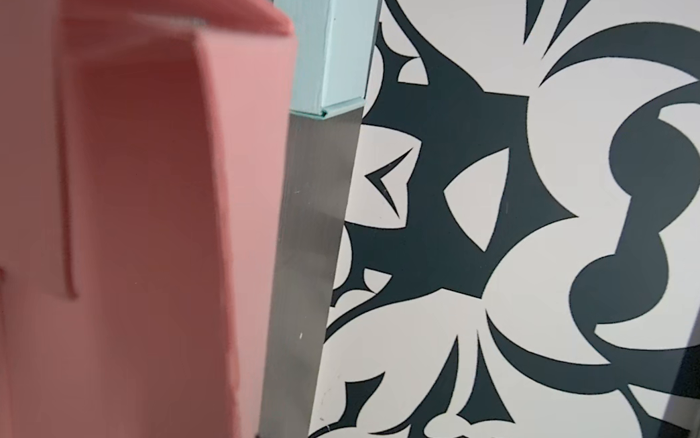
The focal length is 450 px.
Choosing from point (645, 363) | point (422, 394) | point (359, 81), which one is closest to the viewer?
point (359, 81)

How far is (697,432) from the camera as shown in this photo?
56.9 cm

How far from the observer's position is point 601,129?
556 millimetres

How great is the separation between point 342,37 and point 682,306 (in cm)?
47.9

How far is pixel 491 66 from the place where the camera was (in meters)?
0.568

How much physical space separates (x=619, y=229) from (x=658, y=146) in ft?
0.285

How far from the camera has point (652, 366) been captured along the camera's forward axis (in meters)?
0.588

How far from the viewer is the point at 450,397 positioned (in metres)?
0.645

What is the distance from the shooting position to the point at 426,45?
0.578 meters

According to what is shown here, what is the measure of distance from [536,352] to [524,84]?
29.8 cm

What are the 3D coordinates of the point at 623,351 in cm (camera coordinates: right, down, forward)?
(29.4, 13.8, 59.1)

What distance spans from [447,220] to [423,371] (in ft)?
0.639

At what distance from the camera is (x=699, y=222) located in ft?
1.811

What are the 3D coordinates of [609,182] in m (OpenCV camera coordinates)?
(0.269, -0.038, 0.564)

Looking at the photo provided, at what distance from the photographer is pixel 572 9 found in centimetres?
54.1

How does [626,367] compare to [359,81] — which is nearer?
[359,81]

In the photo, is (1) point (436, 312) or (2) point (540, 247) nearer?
(2) point (540, 247)

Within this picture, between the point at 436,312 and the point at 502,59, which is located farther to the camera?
the point at 436,312

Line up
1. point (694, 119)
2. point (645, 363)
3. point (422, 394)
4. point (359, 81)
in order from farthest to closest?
point (422, 394) > point (645, 363) > point (694, 119) > point (359, 81)

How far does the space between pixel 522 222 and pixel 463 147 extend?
0.349 ft

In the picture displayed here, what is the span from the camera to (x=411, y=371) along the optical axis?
649 mm

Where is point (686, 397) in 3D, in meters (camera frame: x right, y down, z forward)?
(0.348, 0.178, 0.584)

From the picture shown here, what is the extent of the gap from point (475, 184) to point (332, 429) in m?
0.388
